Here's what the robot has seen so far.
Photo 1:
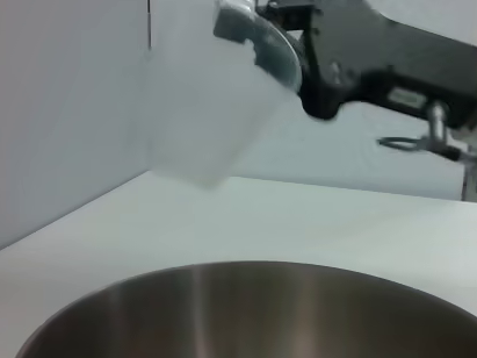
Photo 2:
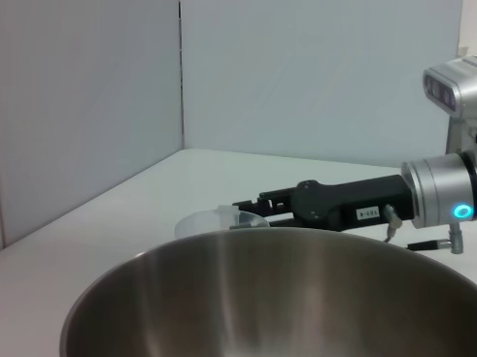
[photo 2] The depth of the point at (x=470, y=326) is 12.8 in.
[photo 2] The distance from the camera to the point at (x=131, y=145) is 30.9 in.
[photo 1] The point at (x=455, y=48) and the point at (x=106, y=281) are 13.4 in apart.
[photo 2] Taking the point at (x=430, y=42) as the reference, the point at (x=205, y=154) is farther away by 5.6 in.
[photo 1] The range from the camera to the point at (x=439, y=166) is 32.6 in.
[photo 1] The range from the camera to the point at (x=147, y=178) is 35.1 in.
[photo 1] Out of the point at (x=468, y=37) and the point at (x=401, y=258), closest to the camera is the point at (x=401, y=258).
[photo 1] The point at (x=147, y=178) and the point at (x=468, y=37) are 16.1 in apart.
